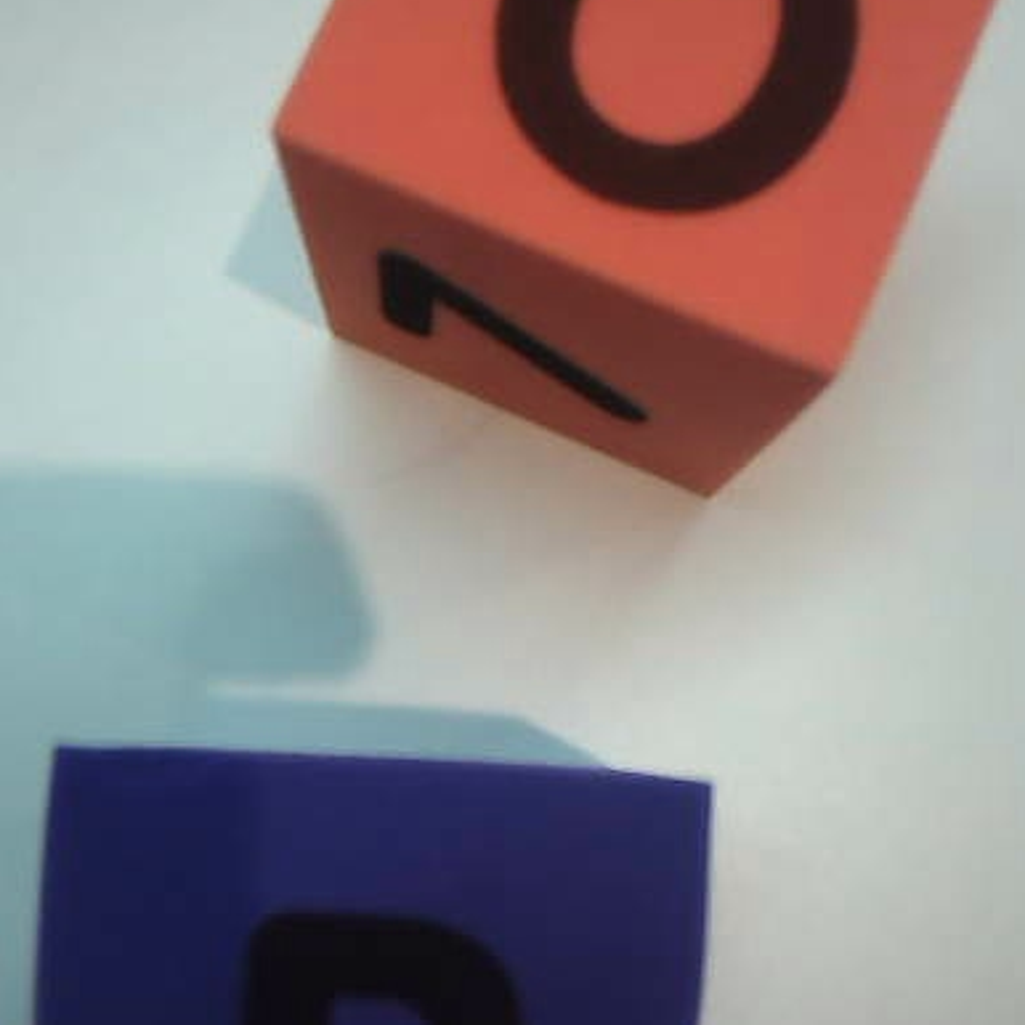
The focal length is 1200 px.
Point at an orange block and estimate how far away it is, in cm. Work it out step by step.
Position in the image: (601, 189)
Edge pixels: (332, 10), (894, 242)
Apparent span = sqrt((894 - 332)**2 + (242 - 10)**2) = 608 px
True span ~ 4.9 cm
Distance = focal length * true span / apparent span = 1200 * 4.9 / 608 = 9.7 cm
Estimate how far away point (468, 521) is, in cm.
14.5
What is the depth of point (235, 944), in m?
0.084
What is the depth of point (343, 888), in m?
0.085
